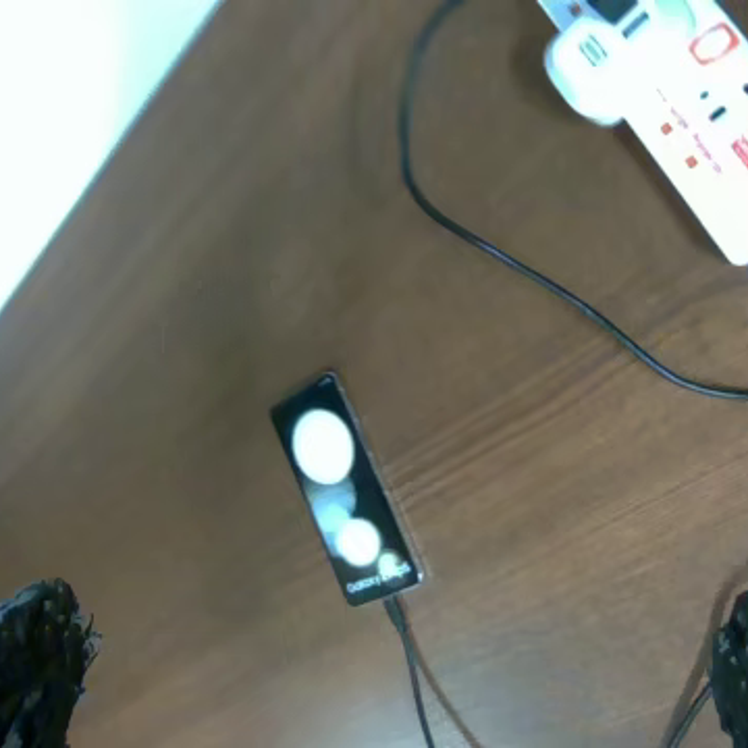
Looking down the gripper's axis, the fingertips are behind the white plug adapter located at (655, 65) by 11.9 in.
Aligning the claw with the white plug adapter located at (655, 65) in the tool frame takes 4.9 in right and 2.8 in up.
